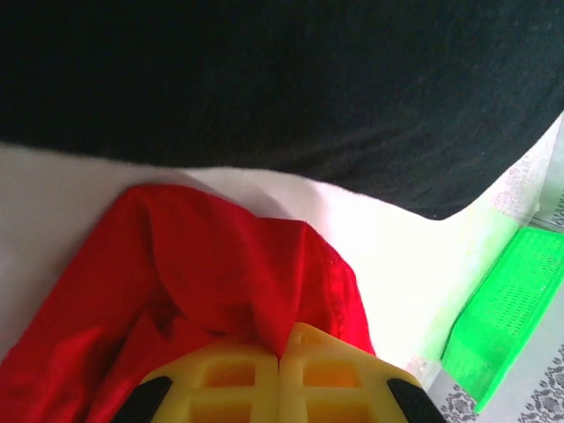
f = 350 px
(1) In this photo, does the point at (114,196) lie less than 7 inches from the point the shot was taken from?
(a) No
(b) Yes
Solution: b
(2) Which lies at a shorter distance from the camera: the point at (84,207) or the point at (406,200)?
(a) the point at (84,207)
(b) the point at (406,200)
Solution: a
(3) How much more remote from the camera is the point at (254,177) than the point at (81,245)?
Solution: 1.2 inches
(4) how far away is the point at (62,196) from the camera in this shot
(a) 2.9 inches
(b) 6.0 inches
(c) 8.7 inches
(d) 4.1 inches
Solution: a
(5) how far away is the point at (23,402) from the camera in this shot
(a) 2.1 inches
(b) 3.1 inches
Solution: b
